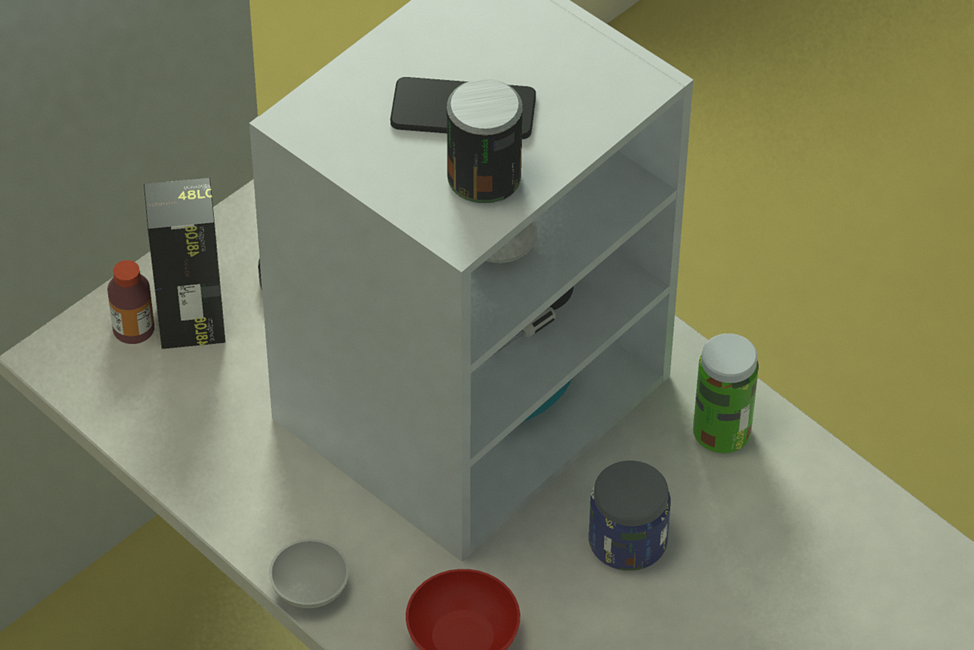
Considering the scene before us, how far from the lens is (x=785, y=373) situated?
4887 millimetres

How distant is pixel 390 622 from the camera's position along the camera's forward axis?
348.8 centimetres

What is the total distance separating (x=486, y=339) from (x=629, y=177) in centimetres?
27.1

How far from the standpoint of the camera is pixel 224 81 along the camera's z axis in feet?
13.78

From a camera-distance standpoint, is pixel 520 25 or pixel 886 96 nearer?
pixel 520 25

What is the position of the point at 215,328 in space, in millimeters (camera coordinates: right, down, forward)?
(-311, 4, 3709)

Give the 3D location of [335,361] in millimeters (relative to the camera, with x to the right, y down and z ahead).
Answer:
(-162, 40, 3465)

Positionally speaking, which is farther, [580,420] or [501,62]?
[580,420]

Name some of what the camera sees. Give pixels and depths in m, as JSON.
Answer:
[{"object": "jar", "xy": [725, 393], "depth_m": 3.545}, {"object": "box", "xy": [185, 262], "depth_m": 3.614}]

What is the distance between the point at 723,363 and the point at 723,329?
1.41m

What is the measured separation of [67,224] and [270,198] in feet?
2.76

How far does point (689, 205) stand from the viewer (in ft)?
16.73

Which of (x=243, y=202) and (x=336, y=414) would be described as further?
(x=243, y=202)

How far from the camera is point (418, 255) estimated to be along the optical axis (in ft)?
10.50

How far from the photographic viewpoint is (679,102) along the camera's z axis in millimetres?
3342

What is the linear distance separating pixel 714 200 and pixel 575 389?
148.0 cm

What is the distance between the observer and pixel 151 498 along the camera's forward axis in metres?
3.60

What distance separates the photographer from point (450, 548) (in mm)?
3540
